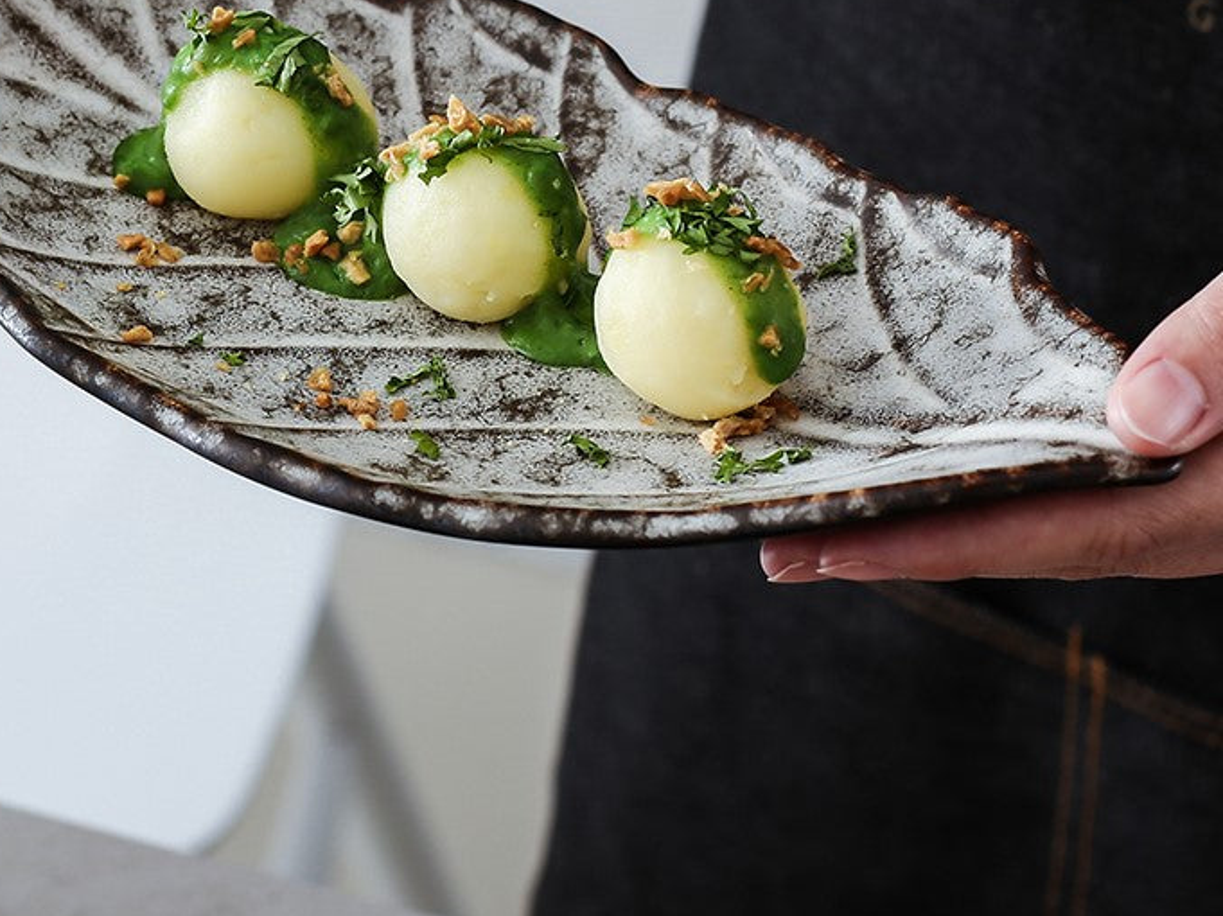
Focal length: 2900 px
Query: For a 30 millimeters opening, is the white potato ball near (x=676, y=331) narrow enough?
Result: no
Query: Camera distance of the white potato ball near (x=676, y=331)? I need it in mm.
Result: about 615 millimeters
